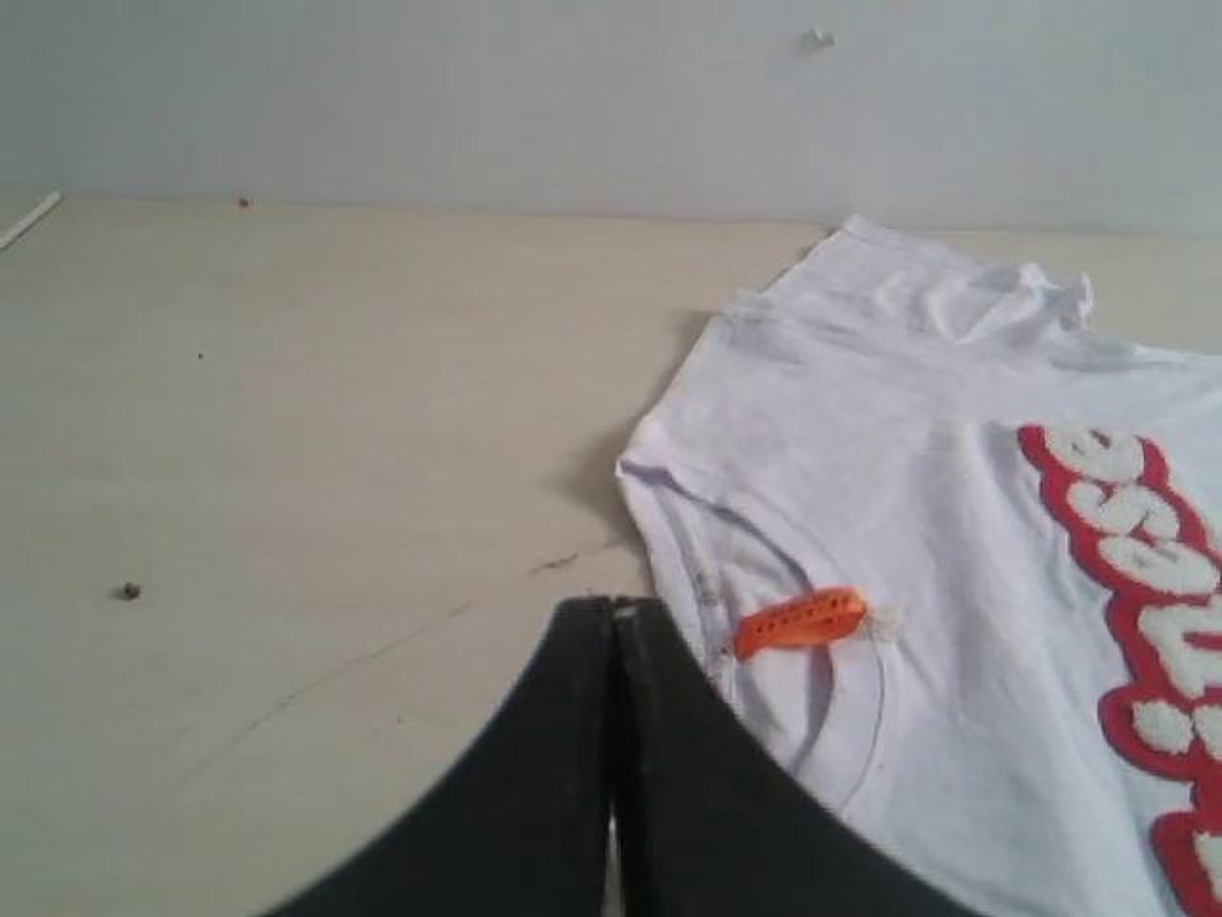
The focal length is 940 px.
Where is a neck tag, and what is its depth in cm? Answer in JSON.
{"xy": [800, 619], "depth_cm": 34.0}
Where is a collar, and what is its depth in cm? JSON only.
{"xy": [760, 520], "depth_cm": 40.6}
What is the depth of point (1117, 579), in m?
0.385
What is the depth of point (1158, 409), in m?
0.498
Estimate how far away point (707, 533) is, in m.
0.398
